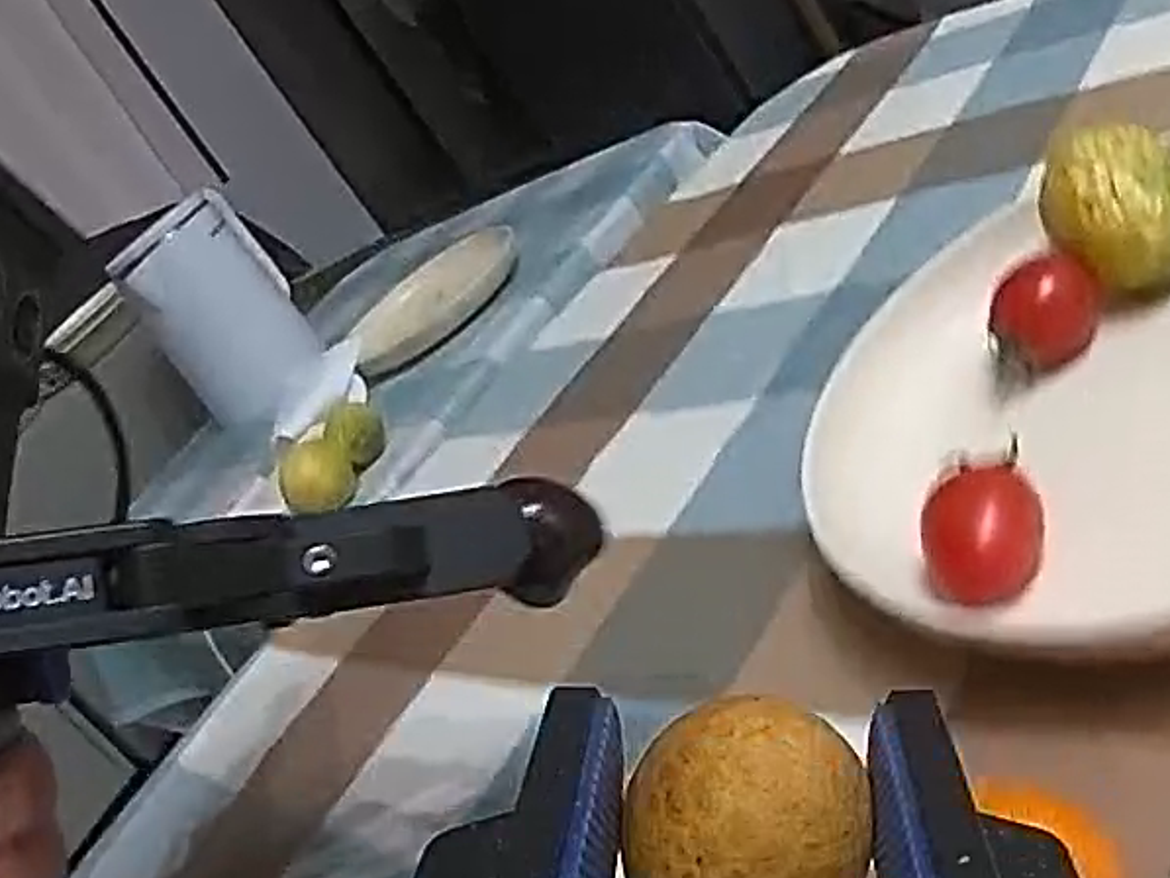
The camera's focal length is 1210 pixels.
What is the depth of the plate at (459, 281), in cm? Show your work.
Real span ≈ 18.2 cm
Edges: (357, 364), (514, 237)
Apparent span = √((514 − 357)² + (364 − 237)²) = 202 px
Depth = focal length × real span / apparent span = 1210 × 18.2 / 202 = 109.0 cm
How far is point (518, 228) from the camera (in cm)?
118.9
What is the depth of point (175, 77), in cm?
310.6
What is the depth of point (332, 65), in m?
2.82
